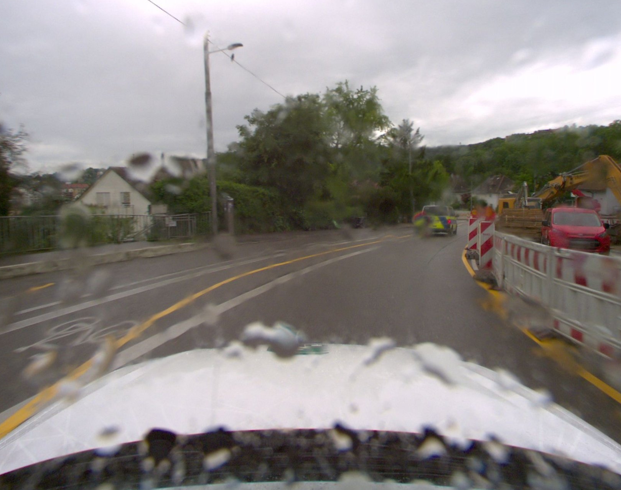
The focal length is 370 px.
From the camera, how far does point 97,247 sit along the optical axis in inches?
458

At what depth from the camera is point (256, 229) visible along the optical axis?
64.7 feet

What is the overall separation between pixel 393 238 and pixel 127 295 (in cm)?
1563

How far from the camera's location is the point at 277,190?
21061mm

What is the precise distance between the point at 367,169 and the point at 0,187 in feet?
108

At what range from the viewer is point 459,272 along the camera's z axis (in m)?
9.17

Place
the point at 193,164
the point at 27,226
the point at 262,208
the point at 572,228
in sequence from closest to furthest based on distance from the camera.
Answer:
the point at 27,226 → the point at 572,228 → the point at 262,208 → the point at 193,164

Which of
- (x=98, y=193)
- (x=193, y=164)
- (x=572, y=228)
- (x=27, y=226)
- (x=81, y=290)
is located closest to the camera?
(x=81, y=290)

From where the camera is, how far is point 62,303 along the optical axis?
17.8 ft

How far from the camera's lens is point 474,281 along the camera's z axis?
8031mm

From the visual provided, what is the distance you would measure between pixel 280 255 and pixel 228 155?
14.2m

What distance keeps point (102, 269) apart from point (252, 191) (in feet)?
40.7

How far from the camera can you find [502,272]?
696cm

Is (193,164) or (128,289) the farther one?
(193,164)

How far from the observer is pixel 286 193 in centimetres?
2224

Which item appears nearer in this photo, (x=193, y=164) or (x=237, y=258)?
(x=237, y=258)

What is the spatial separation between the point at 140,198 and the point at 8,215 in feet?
84.9

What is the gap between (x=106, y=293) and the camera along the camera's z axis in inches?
238

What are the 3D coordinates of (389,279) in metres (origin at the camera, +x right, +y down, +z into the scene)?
(1.64, 0.68, 7.98)

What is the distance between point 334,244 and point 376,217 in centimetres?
2456

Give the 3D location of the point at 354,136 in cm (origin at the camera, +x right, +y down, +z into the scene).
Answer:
(440, -1081, 3665)

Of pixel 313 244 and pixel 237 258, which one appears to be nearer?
pixel 237 258

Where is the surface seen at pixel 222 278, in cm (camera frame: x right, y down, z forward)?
(-183, 66, 768)
